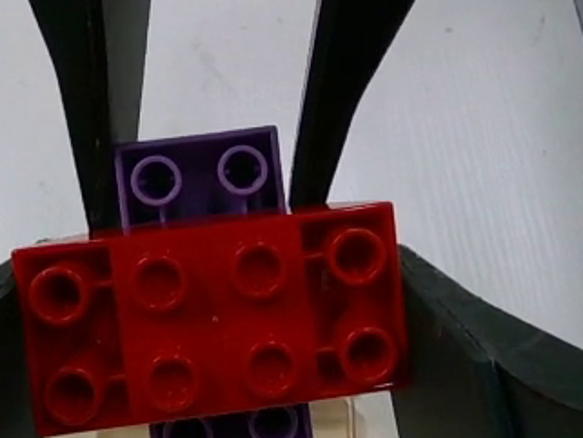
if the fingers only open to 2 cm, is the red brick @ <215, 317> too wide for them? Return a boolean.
True
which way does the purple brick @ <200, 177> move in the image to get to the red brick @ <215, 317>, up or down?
down
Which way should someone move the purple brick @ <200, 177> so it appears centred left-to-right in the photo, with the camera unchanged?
right
